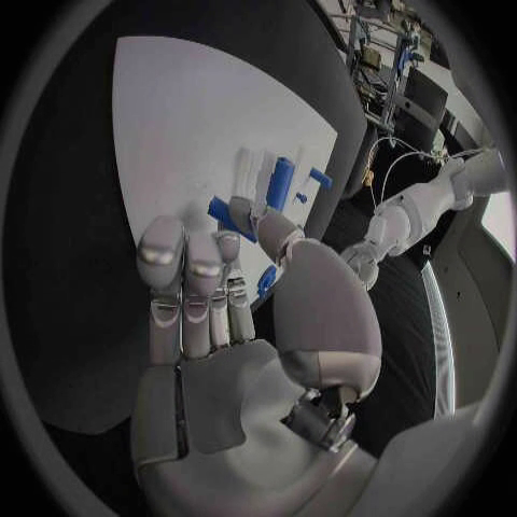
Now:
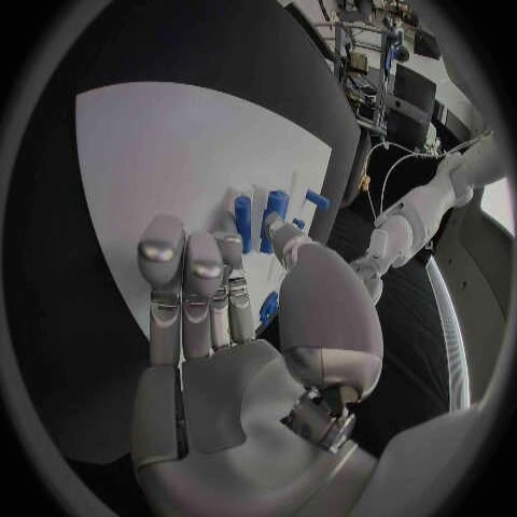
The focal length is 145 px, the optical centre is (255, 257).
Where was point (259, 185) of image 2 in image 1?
[268, 149]
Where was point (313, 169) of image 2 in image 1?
[319, 149]
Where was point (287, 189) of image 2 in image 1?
[293, 159]
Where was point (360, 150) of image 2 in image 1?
[366, 142]
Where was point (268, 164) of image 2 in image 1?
[277, 134]
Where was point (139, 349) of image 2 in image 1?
[139, 302]
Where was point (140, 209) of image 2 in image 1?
[158, 153]
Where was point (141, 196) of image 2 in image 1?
[161, 140]
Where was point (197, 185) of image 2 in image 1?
[212, 140]
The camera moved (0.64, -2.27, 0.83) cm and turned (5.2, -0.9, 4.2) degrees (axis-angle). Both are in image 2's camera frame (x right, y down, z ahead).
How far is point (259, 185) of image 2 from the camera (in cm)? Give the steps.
Same point in image 1: (268, 149)
Lens distortion: too large to triangulate
Estimated depth ~ 16.1 cm
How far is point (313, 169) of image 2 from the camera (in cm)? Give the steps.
Same point in image 1: (319, 149)
Lens distortion: too large to triangulate
Estimated depth ~ 24.4 cm
